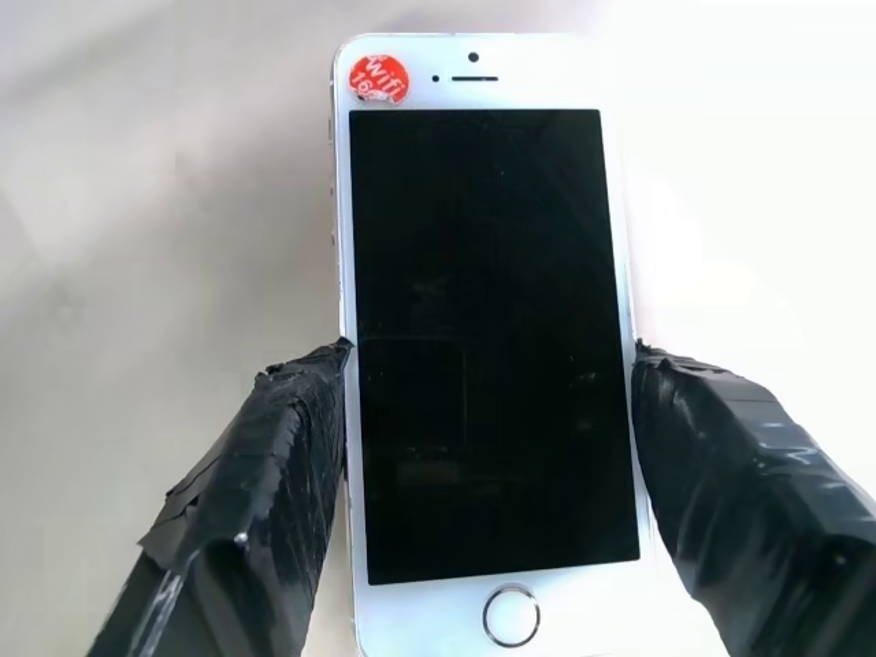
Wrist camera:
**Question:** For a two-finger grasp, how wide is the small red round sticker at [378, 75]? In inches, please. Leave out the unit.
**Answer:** 0.5

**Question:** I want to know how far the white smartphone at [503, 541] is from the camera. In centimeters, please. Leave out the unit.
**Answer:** 9.5

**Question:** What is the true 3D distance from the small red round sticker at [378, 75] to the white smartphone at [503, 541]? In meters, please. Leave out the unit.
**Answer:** 0.092

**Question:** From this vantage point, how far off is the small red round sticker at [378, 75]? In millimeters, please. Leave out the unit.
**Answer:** 108

